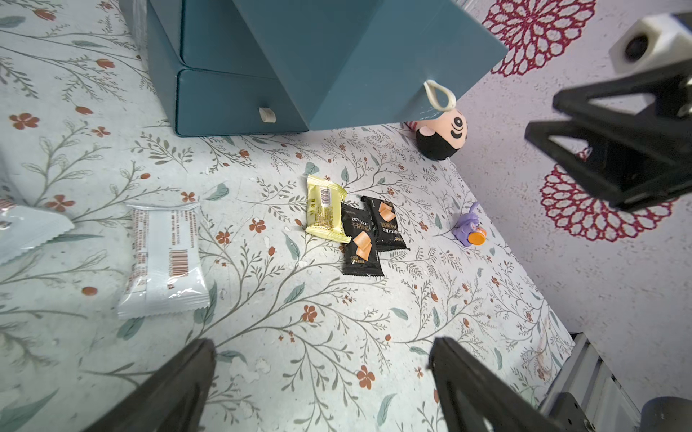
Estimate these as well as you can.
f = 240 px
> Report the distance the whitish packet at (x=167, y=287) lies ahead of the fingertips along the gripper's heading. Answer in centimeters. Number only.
6.7
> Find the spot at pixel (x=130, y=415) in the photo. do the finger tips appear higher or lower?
higher
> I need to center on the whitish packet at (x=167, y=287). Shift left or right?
left
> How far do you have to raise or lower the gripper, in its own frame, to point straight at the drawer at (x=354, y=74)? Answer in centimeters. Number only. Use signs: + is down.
-9.1
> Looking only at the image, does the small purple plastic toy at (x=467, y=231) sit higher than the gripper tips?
yes
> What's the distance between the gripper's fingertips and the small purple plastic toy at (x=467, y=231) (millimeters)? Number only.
404
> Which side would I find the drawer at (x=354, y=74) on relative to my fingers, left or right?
right
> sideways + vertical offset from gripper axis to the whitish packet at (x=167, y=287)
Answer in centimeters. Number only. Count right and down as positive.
-11.3, 3.1
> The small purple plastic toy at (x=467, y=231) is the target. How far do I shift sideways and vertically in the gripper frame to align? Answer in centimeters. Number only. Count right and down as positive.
24.0, 12.7
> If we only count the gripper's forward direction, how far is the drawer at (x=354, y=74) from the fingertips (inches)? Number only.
2.3
